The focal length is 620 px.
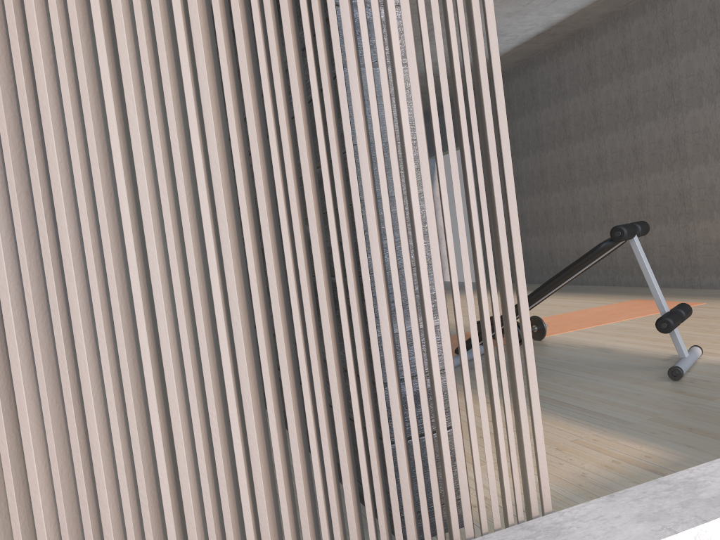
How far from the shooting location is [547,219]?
7.66 m

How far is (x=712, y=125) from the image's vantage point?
213 inches

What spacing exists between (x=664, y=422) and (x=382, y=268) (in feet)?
5.86

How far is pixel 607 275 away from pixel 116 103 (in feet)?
21.8

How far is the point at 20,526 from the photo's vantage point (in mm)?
902

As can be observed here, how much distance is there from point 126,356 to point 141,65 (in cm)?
45

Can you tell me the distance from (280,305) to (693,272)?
18.8 feet

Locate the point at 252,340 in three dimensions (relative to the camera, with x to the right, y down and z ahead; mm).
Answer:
(-183, 120, 1055)

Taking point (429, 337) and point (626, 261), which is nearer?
point (429, 337)

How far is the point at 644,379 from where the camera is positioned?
2.99 meters

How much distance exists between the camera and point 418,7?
1150 millimetres

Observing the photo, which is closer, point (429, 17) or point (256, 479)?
point (256, 479)

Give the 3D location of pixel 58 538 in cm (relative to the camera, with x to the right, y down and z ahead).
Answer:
(-45, 40, 94)

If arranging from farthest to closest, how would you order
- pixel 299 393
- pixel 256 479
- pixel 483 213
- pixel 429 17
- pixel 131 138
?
1. pixel 429 17
2. pixel 483 213
3. pixel 299 393
4. pixel 256 479
5. pixel 131 138

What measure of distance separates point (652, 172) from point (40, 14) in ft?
20.2

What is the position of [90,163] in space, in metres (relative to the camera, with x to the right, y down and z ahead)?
(-0.42, -0.16, 0.96)

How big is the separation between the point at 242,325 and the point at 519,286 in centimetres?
54

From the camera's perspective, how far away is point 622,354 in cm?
357

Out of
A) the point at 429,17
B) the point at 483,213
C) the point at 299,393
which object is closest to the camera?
the point at 299,393

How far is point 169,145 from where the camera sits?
1009mm

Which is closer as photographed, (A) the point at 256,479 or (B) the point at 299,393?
(A) the point at 256,479

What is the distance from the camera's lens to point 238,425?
3.32 feet

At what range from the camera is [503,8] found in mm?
5678
